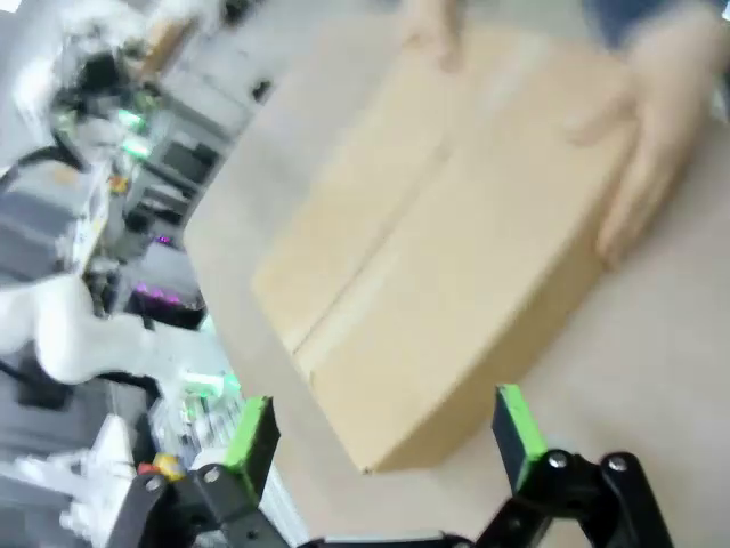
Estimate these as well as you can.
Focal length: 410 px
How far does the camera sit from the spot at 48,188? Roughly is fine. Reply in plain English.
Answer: Maybe 370 centimetres.
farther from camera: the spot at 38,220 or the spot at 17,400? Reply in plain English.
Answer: Probably the spot at 38,220.
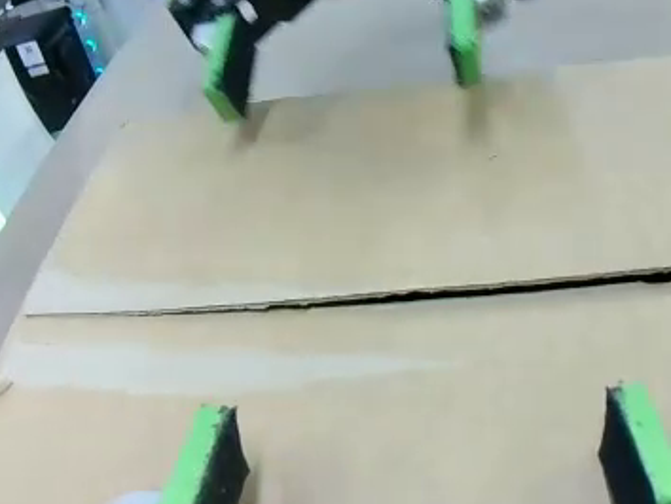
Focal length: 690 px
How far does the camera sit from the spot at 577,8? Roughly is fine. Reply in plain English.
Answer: Maybe 52 centimetres.
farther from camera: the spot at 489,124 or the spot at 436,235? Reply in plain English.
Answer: Probably the spot at 489,124.
